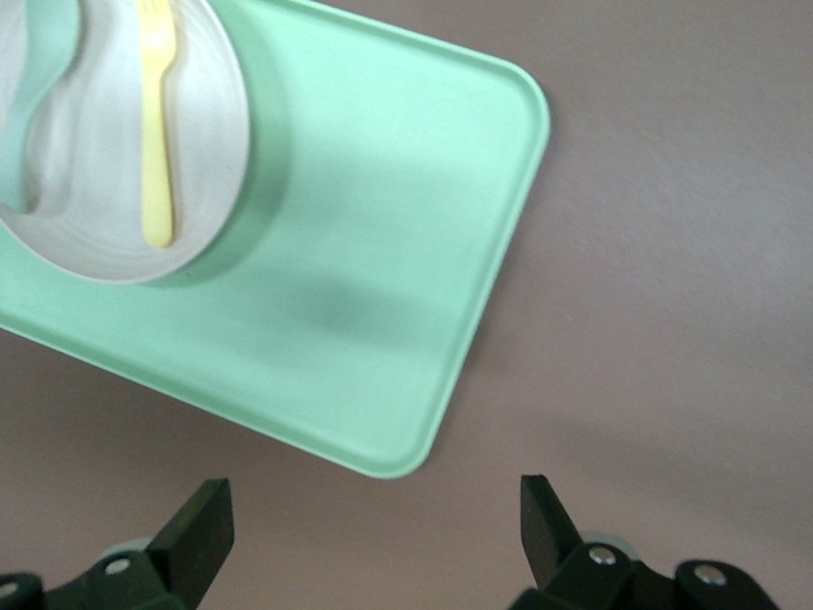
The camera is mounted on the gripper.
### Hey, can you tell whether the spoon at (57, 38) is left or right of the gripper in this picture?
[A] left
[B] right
A

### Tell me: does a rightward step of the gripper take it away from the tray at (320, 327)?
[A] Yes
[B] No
A

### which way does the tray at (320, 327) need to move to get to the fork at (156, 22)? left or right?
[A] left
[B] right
A

